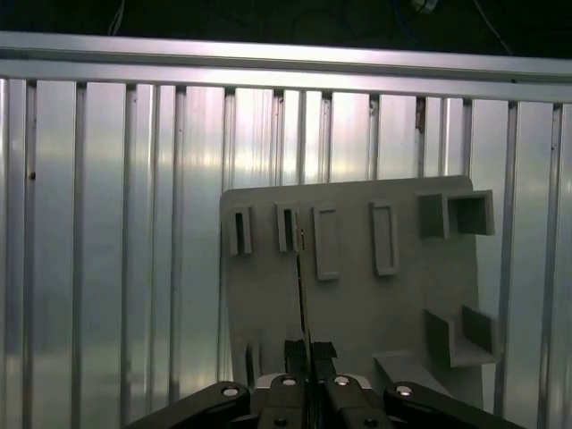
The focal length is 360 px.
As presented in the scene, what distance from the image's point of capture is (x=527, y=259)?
0.986 feet

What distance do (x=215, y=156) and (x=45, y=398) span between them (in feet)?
0.795

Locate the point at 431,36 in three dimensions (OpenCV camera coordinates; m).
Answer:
(0.457, -0.571, 1.091)

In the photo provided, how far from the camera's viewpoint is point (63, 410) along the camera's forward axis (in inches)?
11.34

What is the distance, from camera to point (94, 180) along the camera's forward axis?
28.6cm

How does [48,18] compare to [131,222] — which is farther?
[48,18]

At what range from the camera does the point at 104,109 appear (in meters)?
0.285

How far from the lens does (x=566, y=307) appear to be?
11.92 inches

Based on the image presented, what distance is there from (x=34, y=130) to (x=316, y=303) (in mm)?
270

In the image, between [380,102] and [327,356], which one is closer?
[327,356]

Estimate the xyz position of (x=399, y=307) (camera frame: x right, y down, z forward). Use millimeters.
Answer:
(94, 72, 289)

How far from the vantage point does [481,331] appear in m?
0.266

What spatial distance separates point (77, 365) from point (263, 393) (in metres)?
0.252

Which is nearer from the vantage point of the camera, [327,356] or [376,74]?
[327,356]

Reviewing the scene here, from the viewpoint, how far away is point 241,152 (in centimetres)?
29.0

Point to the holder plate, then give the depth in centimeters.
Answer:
(357, 305), 28.7 centimeters

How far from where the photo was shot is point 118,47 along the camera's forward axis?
0.919 feet
